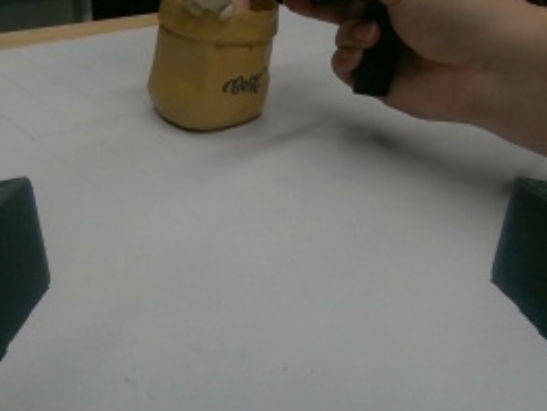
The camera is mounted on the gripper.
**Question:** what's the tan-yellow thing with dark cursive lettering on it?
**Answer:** a bag-shaped container

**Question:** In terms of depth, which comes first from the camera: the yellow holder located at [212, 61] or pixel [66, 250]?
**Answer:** pixel [66, 250]

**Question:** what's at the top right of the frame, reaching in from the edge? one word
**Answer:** hand

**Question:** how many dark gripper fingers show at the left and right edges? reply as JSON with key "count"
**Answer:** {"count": 2}

